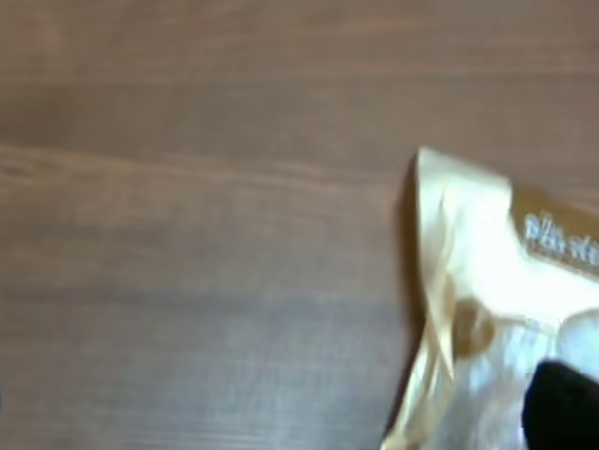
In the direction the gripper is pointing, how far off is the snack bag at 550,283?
12.1 cm.
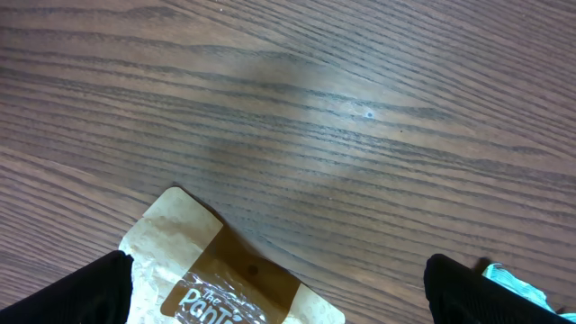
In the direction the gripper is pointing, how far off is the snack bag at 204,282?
6.0 cm.
